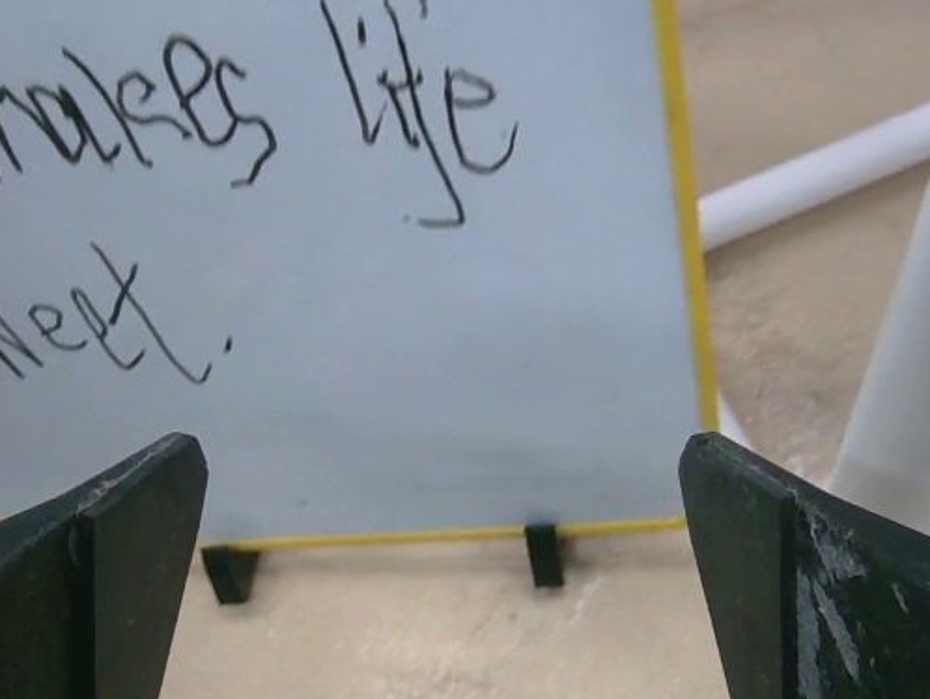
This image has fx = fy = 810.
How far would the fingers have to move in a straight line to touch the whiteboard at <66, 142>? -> About 19.1 cm from the whiteboard.
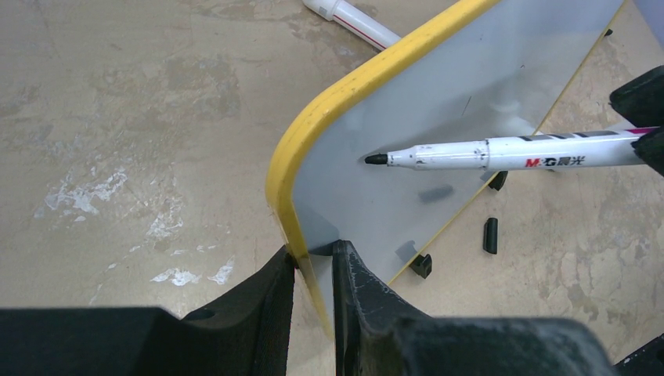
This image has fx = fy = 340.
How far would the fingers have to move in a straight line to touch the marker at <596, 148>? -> About 10.4 cm from the marker.
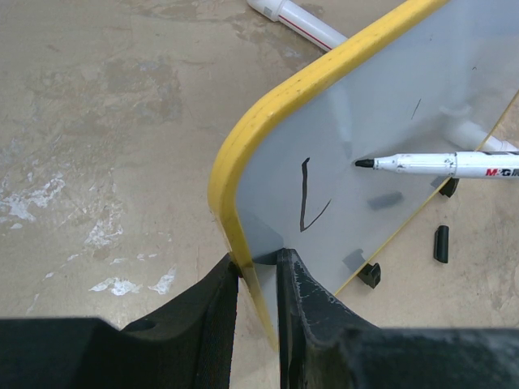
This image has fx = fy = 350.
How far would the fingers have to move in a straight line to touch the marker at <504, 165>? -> About 9.7 cm from the marker.
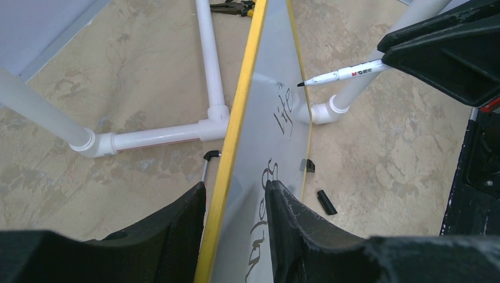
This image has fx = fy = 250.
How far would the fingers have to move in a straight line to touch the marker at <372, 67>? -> About 14.1 cm from the marker at <372, 67>.
